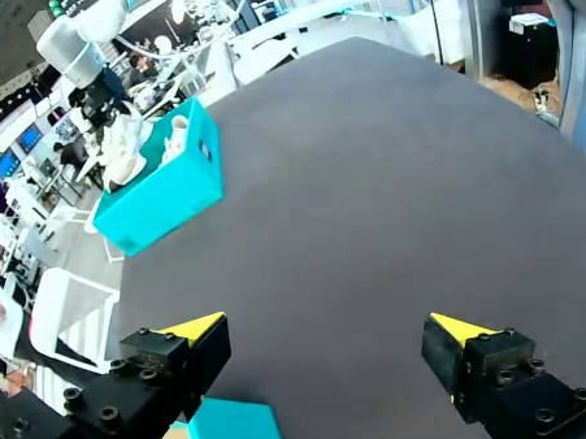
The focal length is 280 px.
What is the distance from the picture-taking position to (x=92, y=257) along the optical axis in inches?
98.75

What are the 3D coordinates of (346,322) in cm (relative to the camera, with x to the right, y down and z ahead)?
(6.2, 12.6, 31.3)

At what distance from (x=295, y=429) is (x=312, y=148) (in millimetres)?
494

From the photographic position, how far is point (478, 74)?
5.014 feet

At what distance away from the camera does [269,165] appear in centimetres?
57.5

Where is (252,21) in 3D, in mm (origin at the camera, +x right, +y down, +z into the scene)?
(-610, -2548, 2874)

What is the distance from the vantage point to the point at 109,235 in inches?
21.12

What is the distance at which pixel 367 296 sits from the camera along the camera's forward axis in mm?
322

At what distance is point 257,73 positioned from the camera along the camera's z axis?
136.1 cm

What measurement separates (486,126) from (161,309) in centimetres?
69.6

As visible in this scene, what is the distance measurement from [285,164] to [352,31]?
4.134 meters

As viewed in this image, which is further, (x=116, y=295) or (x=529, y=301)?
(x=116, y=295)

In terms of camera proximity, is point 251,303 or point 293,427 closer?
point 293,427

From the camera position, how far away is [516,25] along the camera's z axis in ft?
3.512

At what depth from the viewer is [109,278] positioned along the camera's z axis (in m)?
2.084

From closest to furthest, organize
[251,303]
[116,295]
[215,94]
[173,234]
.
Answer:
[251,303]
[173,234]
[116,295]
[215,94]

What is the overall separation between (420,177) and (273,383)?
368 millimetres

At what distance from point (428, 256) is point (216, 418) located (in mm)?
304

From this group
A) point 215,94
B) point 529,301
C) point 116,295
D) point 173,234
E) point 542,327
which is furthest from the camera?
point 215,94

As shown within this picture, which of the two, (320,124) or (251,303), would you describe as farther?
(320,124)

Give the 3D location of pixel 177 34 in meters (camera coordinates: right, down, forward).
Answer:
(-2.719, -4.030, 4.702)

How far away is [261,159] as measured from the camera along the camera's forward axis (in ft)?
1.976

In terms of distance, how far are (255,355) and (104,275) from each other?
2.569m
